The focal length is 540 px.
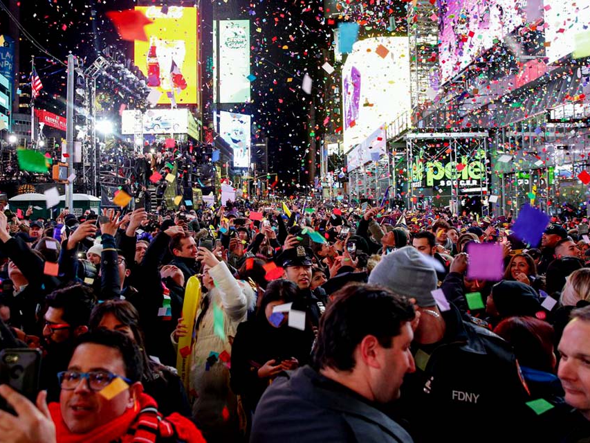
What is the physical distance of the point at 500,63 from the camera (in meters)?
32.1

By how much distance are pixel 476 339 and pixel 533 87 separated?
2796 cm

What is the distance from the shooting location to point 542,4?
25530 mm

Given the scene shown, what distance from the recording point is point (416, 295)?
281 centimetres

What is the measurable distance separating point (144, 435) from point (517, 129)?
28.5 metres

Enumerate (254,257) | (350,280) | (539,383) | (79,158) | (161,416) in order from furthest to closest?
(79,158) > (254,257) > (350,280) > (539,383) > (161,416)

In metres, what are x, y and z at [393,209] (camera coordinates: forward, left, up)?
(23.41, -4.28, 0.52)

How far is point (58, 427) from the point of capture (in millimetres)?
2108

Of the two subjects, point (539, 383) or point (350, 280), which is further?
point (350, 280)

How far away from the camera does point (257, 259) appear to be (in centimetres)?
571

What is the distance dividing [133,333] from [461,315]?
1.78 meters

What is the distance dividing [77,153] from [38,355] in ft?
61.5

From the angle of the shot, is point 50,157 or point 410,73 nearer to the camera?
point 50,157

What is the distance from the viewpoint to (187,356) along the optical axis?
4380 mm

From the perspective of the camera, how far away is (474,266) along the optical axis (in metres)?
5.13

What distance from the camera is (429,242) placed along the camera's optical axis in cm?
581

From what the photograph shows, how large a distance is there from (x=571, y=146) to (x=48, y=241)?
850 inches

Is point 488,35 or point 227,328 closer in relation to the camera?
point 227,328

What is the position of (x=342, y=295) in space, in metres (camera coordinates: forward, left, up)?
(2.05, -0.18, -0.28)

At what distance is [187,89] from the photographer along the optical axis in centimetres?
7527

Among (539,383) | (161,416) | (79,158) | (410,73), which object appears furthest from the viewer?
(410,73)

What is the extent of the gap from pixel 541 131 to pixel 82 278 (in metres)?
24.2

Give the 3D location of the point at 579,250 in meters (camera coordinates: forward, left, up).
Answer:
(7.26, -3.84, -0.40)
